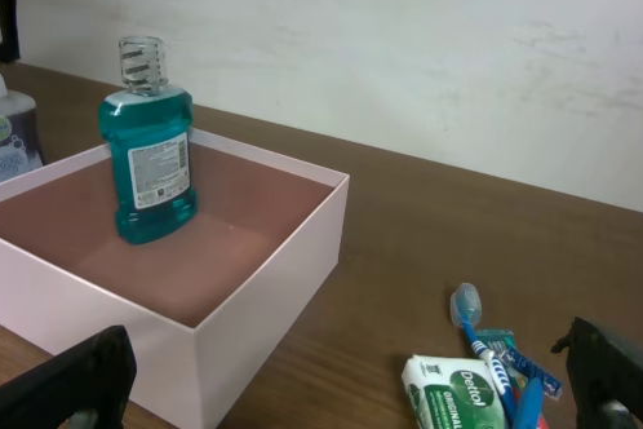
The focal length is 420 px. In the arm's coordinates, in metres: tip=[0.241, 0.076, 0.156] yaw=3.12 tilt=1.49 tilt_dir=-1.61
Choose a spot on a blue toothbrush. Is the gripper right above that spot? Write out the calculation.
Blue toothbrush: at (465, 304)
Going straight down, the gripper lands: below the picture
Offset right in the picture ≈ 0.120 m
Offset up in the picture ≈ 0.180 m
Picture right, in the arm's axes = (cos(yaw), sin(yaw)) = (cos(3.12), sin(3.12)) = (-1.000, 0.022)
Picture up, in the arm's axes = (-sin(yaw), cos(yaw)) = (-0.022, -1.000)
Move = offset right × picture right + offset up × picture up = 0.120 × (-1.000, 0.022) + 0.180 × (-0.022, -1.000) = (-0.124, -0.177) m
Target = tip + move = (0.241, 0.076) + (-0.124, -0.177) = (0.117, -0.101) m
Length of the move = √((-0.124)² + (-0.177)²) = 0.216 m
Lined up (within 0.02 m)? 0.216 ≥ 0.02, so no
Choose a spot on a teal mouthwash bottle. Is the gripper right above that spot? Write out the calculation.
Teal mouthwash bottle: at (147, 111)
Going straight down, the gripper lands: below the picture
Offset right in the picture ≈ -0.142 m
Offset up in the picture ≈ 0.248 m
Picture right, in the arm's axes = (cos(yaw), sin(yaw)) = (cos(3.12), sin(3.12)) = (-1.000, 0.022)
Picture up, in the arm's axes = (-sin(yaw), cos(yaw)) = (-0.022, -1.000)
Move = offset right × picture right + offset up × picture up = -0.142 × (-1.000, 0.022) + 0.248 × (-0.022, -1.000) = (0.137, -0.251) m
Target = tip + move = (0.241, 0.076) + (0.137, -0.251) = (0.378, -0.175) m
Length of the move = √(0.137² + (-0.251)²) = 0.286 m
Lined up (within 0.02 m)? 0.286 ≥ 0.02, so no
